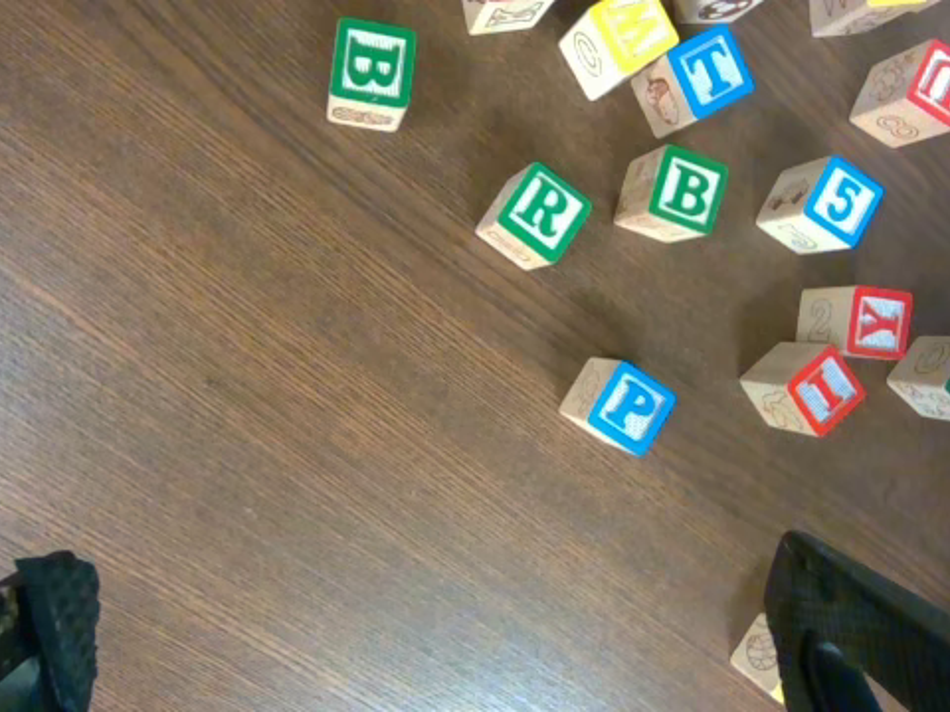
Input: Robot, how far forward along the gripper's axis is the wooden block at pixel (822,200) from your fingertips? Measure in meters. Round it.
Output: 0.20 meters
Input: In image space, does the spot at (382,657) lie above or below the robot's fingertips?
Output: below
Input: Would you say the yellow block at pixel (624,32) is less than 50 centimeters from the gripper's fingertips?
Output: yes
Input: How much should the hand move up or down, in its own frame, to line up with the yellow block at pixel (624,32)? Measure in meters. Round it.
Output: up 0.08 meters
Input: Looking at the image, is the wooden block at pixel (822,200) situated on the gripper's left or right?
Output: right
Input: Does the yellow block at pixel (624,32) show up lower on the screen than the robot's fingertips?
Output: no
